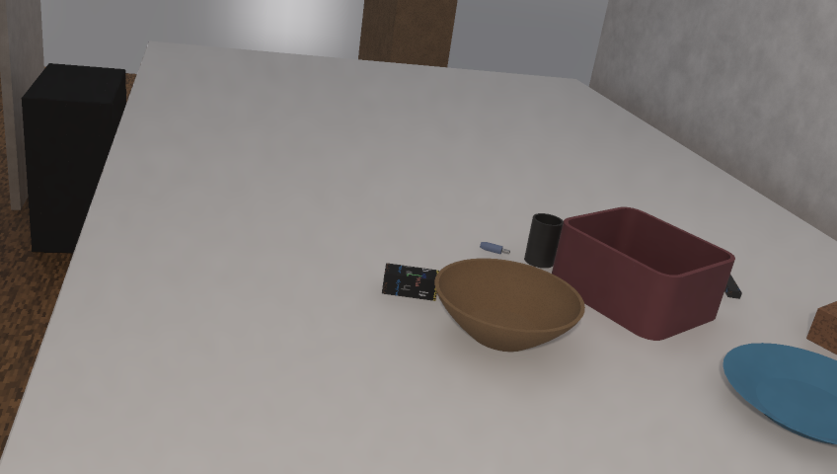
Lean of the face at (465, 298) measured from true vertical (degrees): 45
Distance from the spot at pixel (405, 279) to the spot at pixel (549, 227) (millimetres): 215
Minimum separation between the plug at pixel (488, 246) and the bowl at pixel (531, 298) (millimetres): 130
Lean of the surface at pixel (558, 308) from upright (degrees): 41
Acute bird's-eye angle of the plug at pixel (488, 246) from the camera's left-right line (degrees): 18
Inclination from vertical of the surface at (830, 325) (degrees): 0
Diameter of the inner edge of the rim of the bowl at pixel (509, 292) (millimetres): 148
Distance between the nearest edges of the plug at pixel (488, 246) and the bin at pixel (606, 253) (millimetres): 66
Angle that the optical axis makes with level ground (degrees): 24
